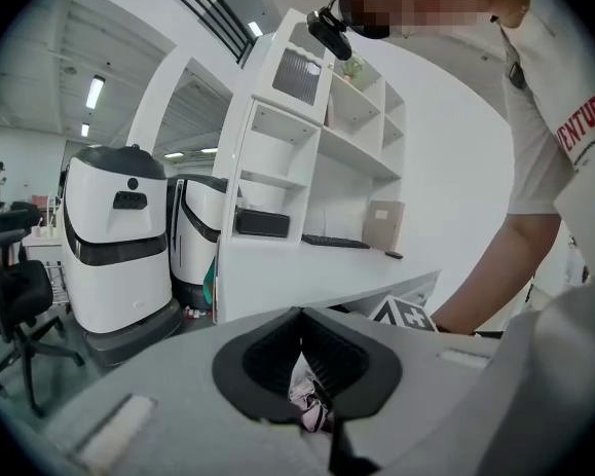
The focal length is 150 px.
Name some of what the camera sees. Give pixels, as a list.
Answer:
- umbrella (306,402)

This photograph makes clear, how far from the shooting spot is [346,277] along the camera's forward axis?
1.220 ft

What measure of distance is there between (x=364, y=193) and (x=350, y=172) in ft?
0.636

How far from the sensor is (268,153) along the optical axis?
1.246 metres

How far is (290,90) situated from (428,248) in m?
1.042

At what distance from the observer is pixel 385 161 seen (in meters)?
0.974

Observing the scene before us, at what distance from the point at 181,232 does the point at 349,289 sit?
3.968 feet

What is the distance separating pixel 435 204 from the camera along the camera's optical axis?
718 mm

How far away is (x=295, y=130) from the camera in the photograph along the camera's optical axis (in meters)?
0.584

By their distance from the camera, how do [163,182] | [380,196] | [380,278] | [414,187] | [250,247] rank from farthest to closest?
1. [380,196]
2. [414,187]
3. [163,182]
4. [250,247]
5. [380,278]

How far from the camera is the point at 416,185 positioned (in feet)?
2.634

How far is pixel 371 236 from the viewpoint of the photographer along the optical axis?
100.1 cm

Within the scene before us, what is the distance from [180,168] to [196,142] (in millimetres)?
1983

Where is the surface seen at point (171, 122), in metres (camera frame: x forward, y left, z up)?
(2.401, 2.856, 2.589)

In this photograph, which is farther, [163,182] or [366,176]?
[366,176]

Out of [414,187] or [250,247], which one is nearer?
[250,247]

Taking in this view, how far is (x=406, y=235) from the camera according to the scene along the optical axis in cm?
86.0

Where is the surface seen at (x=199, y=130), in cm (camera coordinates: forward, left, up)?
(282.1, 229.0, 252.5)
